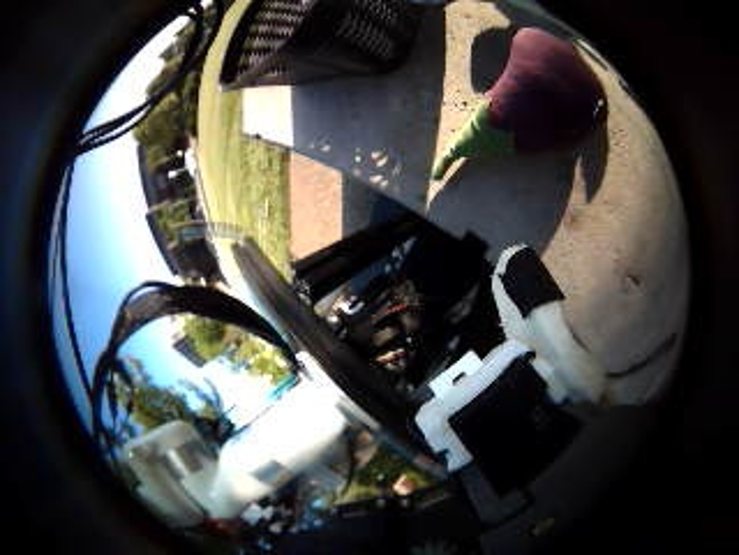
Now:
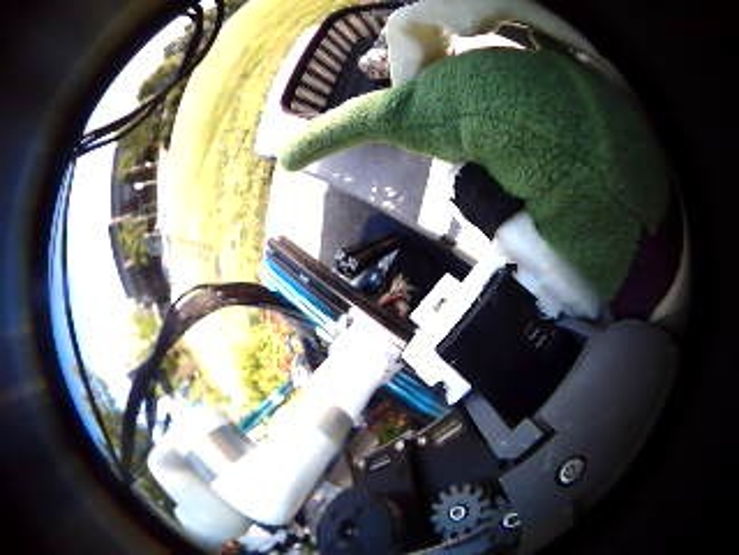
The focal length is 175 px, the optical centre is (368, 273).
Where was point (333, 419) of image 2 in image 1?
[269, 468]
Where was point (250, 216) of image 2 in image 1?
[274, 193]
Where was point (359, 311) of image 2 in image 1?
[309, 358]
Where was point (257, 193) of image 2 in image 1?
[277, 169]
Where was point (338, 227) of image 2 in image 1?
[358, 202]
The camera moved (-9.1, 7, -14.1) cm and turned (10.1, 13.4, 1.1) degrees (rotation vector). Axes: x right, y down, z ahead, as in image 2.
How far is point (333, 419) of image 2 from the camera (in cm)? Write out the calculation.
Same point in image 1: (269, 468)
Lens distortion: too large to triangulate
Depth by eye ≈ 18.0 cm
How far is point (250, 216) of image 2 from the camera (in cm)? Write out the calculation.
Same point in image 1: (274, 193)
Lens distortion: too large to triangulate
Depth by eye ≈ 151.9 cm
